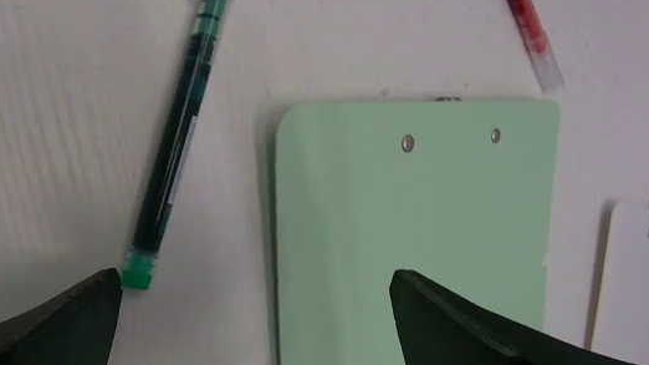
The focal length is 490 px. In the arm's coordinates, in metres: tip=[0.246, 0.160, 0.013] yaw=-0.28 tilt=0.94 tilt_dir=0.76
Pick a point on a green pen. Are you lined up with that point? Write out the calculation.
Green pen: at (182, 142)
Spot straight below the gripper: (204, 268)
Gap right in the picture ≈ -0.011 m
Gap up in the picture ≈ 0.044 m
Picture right, in the arm's axes = (cos(yaw), sin(yaw)) = (cos(-0.28), sin(-0.28)) = (0.961, -0.276)
Picture up, in the arm's axes = (-sin(yaw), cos(yaw)) = (0.276, 0.961)
Move = gap right × picture right + gap up × picture up = -0.011 × (0.961, -0.276) + 0.044 × (0.276, 0.961) = (0.002, 0.045) m
Goal = tip + move = (0.246, 0.160) + (0.002, 0.045) = (0.248, 0.205) m
Length of the move = √(0.002² + 0.045²) = 0.045 m
Lined up (within 0.02 m)? 0.045 ≥ 0.02, so no
